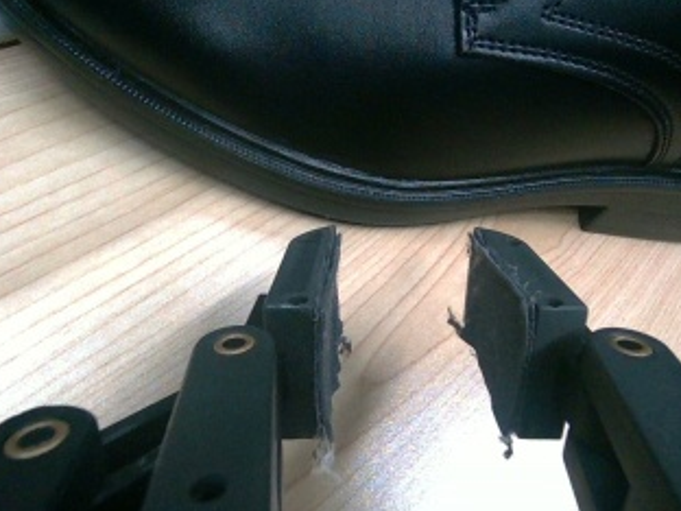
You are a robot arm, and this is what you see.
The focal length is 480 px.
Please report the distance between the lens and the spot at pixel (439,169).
5.4 in
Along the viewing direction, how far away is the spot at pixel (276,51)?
4.6 in
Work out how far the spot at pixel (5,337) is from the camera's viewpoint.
4.4 in
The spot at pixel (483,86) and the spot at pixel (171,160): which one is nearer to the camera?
the spot at pixel (483,86)
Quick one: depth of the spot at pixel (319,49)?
4.6 in
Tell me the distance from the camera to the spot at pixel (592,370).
2.5 in
